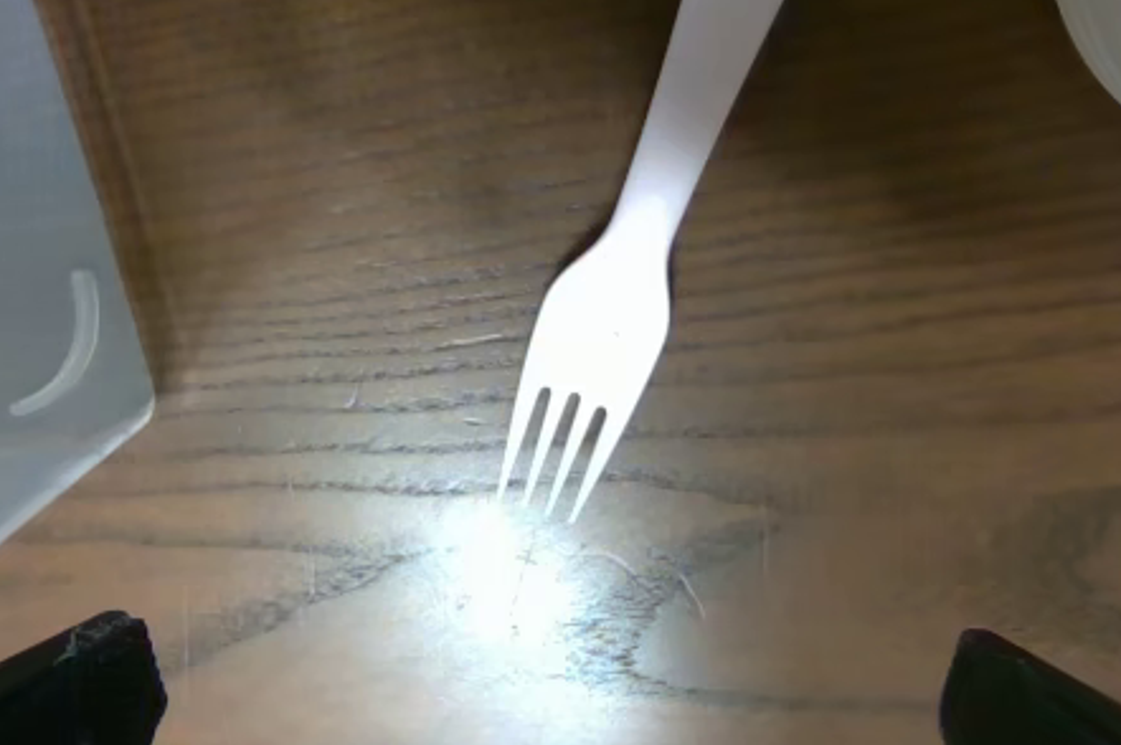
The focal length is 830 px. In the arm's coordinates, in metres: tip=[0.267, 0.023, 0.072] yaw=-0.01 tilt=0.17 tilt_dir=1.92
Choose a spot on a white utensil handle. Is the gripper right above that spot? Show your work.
White utensil handle: pixel (724, 8)
Spot straight below the gripper: (564, 447)
Error right in the picture ≈ 0.028 m
Error up in the picture ≈ 0.085 m
Picture right, in the arm's axes = (cos(yaw), sin(yaw)) = (cos(-0.01), sin(-0.01)) = (1.000, -0.010)
Picture up, in the arm's axes = (-sin(yaw), cos(yaw)) = (0.010, 1.000)
Move = error right * picture right + error up * picture up = 0.028 * (1.000, -0.010) + 0.085 * (0.010, 1.000) = (0.029, 0.085) m
New position = tip + move = (0.267, 0.023) + (0.029, 0.085) = (0.296, 0.108) m
Distance to move = sqrt(0.029^2 + 0.085^2) = 0.090 m
Lined up (within 0.02 m)? 0.090 >= 0.02, so no
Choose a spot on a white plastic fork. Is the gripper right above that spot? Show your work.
White plastic fork: pixel (604, 312)
Spot straight below the gripper: (564, 447)
Error right in the picture ≈ 0.008 m
Error up in the picture ≈ 0.030 m
Picture right, in the arm's axes = (cos(yaw), sin(yaw)) = (cos(-0.01), sin(-0.01)) = (1.000, -0.010)
Picture up, in the arm's axes = (-sin(yaw), cos(yaw)) = (0.010, 1.000)
Move = error right * picture right + error up * picture up = 0.008 * (1.000, -0.010) + 0.030 * (0.010, 1.000) = (0.008, 0.030) m
New position = tip + move = (0.267, 0.023) + (0.008, 0.030) = (0.275, 0.053) m
Distance to move = sqrt(0.008^2 + 0.030^2) = 0.031 m
Lined up (within 0.02 m)? 0.031 >= 0.02, so no
